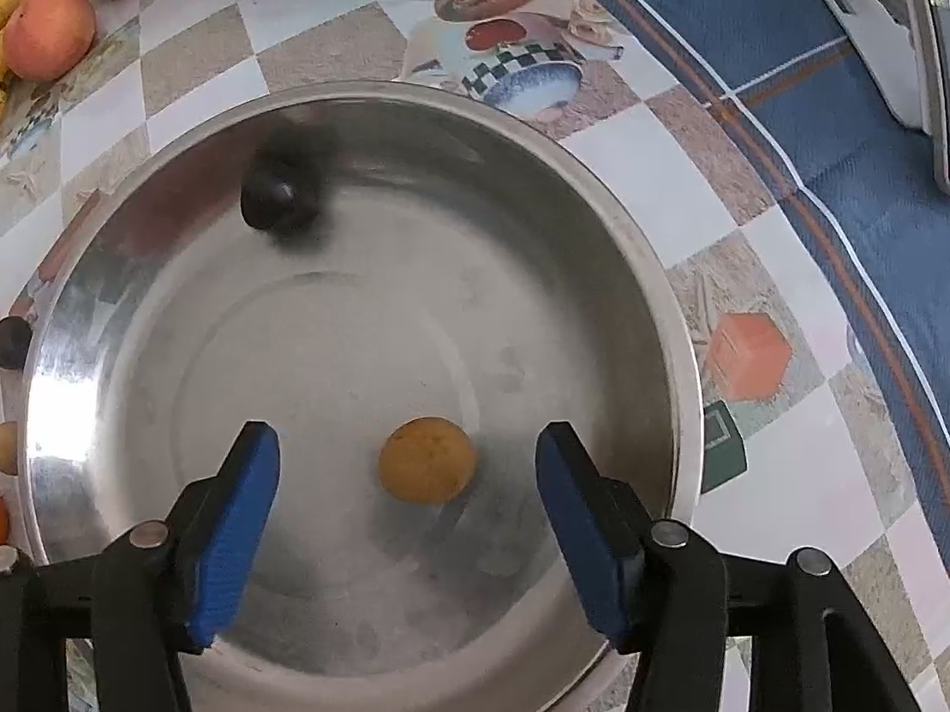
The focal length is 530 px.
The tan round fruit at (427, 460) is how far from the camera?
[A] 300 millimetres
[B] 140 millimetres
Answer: B
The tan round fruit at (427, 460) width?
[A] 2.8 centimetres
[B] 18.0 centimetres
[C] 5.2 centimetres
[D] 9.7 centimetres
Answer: A
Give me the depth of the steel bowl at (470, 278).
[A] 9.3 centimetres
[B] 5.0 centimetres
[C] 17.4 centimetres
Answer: C
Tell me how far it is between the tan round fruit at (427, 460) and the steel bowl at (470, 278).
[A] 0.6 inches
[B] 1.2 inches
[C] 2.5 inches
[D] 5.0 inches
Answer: C
